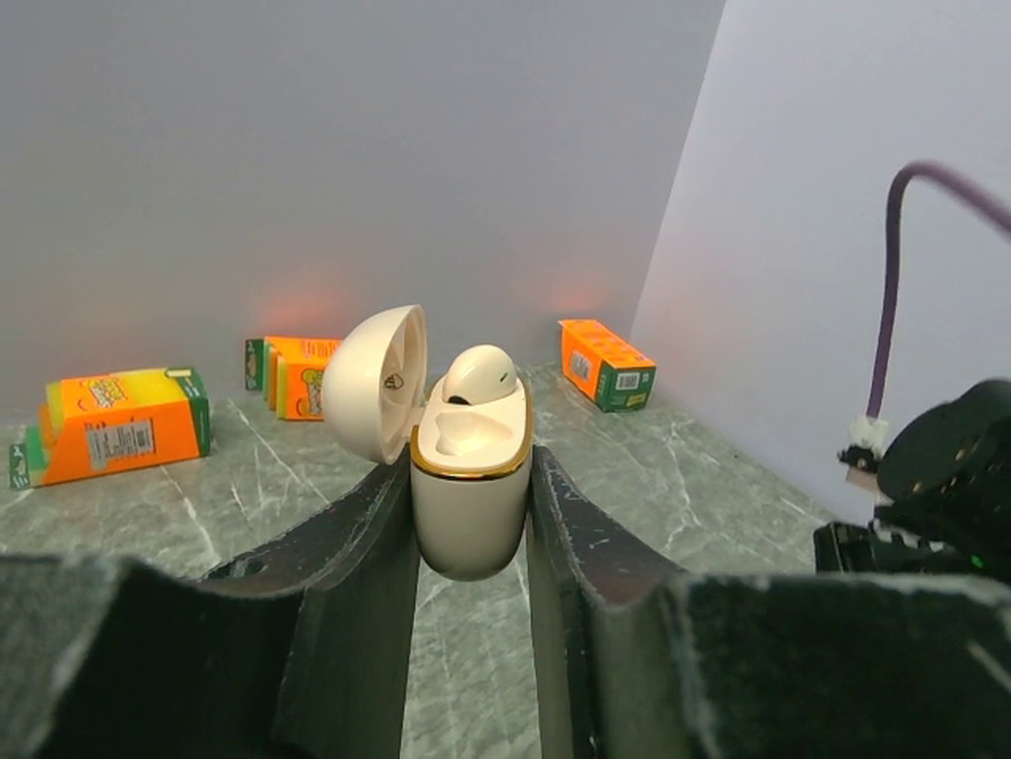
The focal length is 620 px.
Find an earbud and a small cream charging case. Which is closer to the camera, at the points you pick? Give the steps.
Earbud: pixel (482, 372), depth ≈ 13.4 cm
Small cream charging case: pixel (471, 457), depth ≈ 11.2 cm
Depths: 11.2 < 13.4
Closer to the camera: small cream charging case
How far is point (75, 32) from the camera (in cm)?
49.9
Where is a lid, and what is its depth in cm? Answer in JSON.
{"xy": [373, 378], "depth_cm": 11.0}
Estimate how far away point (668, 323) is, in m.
0.948
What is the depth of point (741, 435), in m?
0.863
